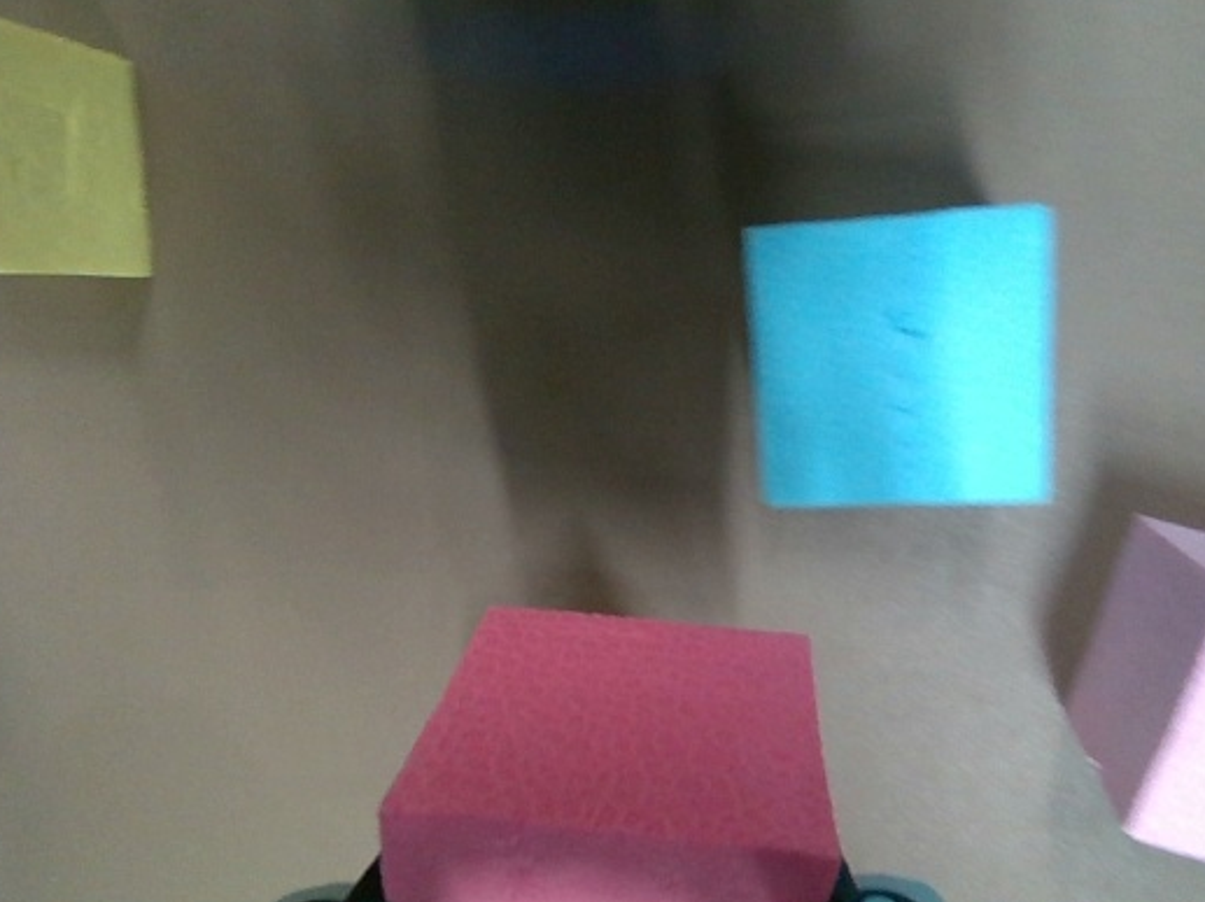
Along the camera's viewing axis, the blue block located at (898, 327) is 18.5cm out.
The distance from the camera to the yellow cube is 23.7cm.
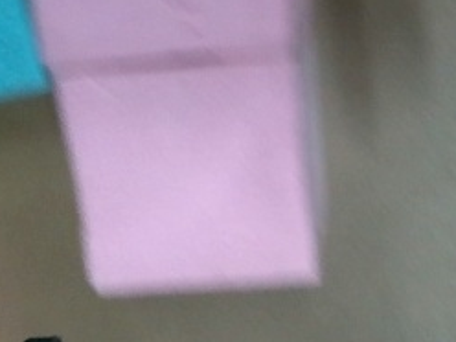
Along the camera's viewing axis, the pink cube located at (193, 173) is 18.0cm out.
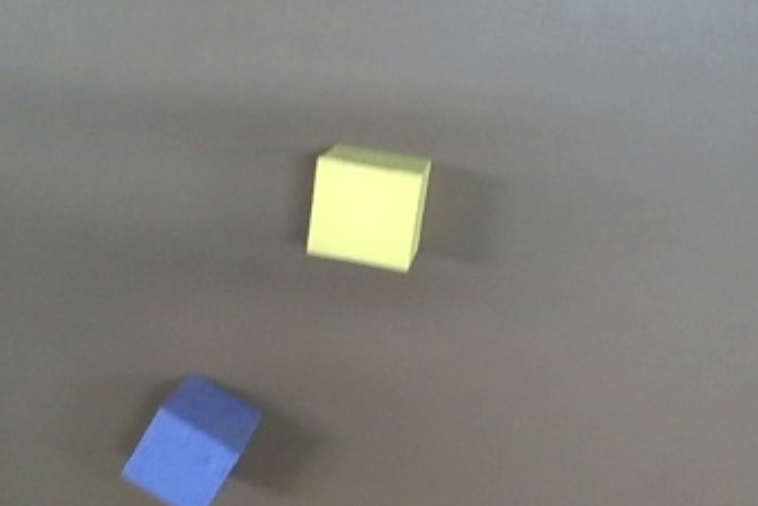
Along the camera's viewing axis, the purple block located at (197, 436) is 55.3cm out.
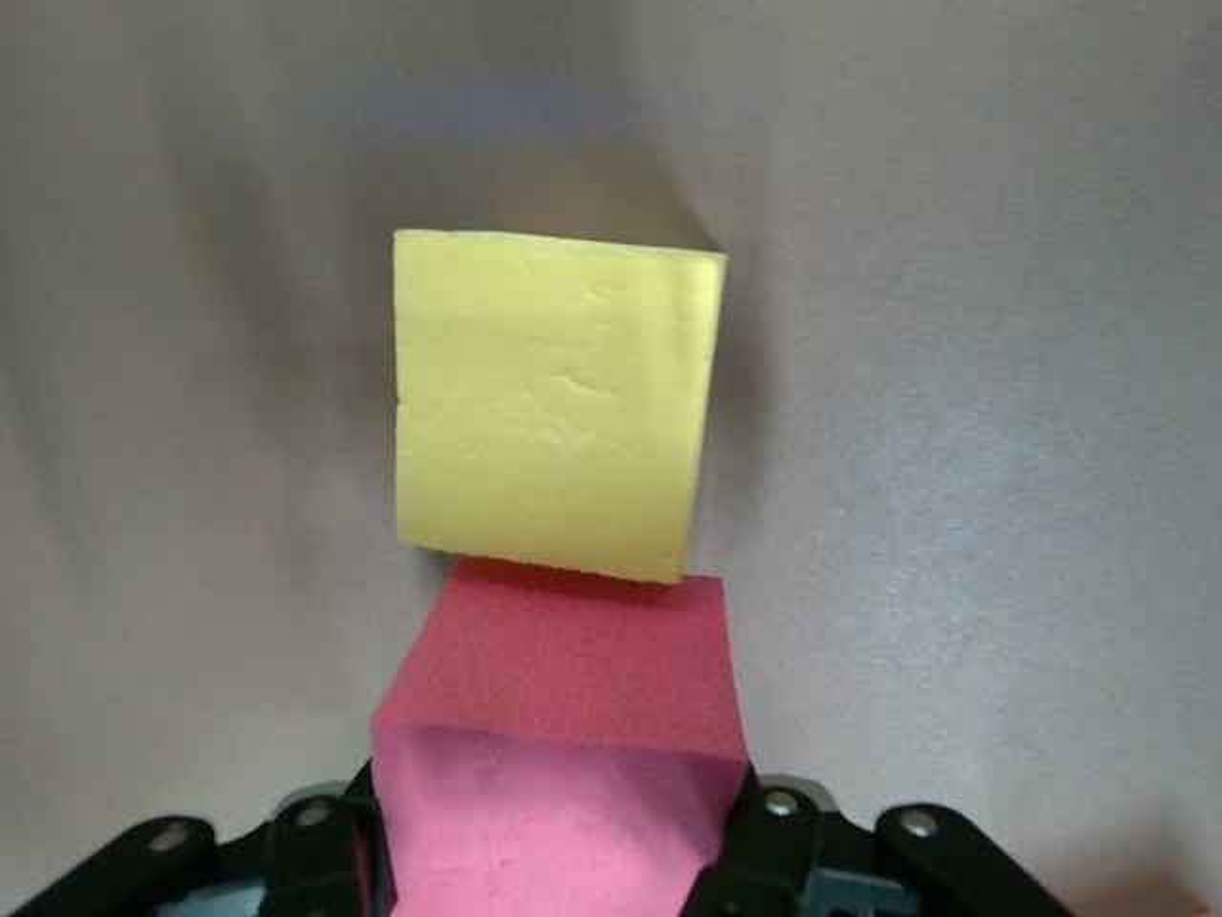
Along the camera's viewing axis, the yellow cube is 13.7cm out.
